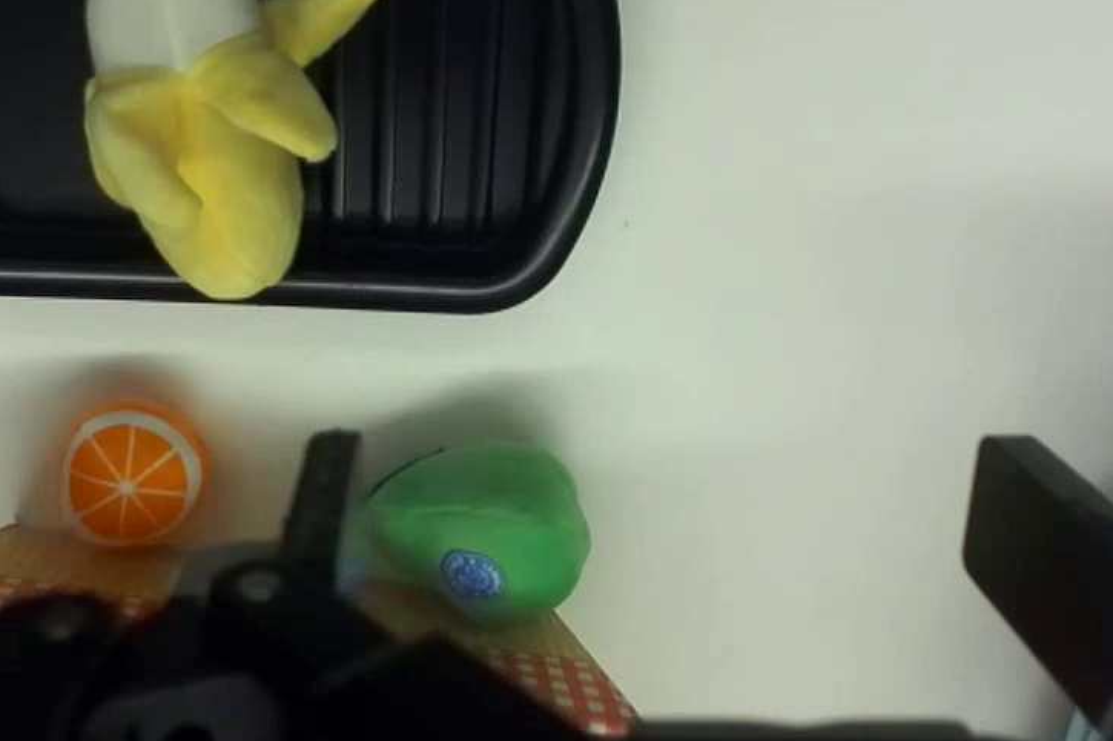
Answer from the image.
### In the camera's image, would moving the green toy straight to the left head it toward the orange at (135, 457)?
yes

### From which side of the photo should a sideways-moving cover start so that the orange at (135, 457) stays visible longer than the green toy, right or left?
right

